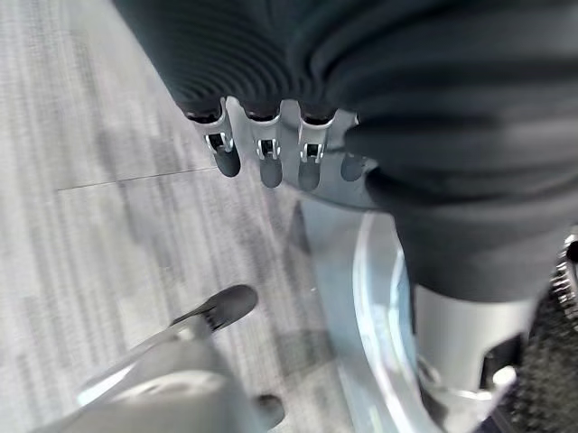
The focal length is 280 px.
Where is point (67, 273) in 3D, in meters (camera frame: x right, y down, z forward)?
(-0.408, 0.075, 0.509)

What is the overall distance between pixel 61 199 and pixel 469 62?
2.153ft

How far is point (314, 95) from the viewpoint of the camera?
3.05 inches

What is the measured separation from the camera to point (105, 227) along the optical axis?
1.742 feet

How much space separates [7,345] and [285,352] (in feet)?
1.604

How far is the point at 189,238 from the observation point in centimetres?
56.4

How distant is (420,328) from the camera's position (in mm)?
76

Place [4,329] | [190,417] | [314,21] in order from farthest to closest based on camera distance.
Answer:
[4,329]
[190,417]
[314,21]

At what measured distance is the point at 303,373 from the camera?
59.4 cm

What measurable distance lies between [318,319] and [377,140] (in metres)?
0.587

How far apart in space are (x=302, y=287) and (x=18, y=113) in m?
0.632

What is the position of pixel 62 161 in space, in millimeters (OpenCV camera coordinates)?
(-429, -131, 525)

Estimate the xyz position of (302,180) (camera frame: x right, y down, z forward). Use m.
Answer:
(0.005, -0.035, 0.188)

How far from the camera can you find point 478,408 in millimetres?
76

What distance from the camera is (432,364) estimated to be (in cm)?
7.5

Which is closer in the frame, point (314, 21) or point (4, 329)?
point (314, 21)

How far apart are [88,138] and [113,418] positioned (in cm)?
55.8

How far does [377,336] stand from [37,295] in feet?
1.904

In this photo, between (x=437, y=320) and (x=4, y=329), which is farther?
(x=4, y=329)

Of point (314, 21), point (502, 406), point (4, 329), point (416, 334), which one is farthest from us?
point (4, 329)

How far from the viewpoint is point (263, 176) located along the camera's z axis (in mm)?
194

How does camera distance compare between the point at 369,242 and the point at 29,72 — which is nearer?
the point at 369,242

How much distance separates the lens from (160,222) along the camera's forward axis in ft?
1.817
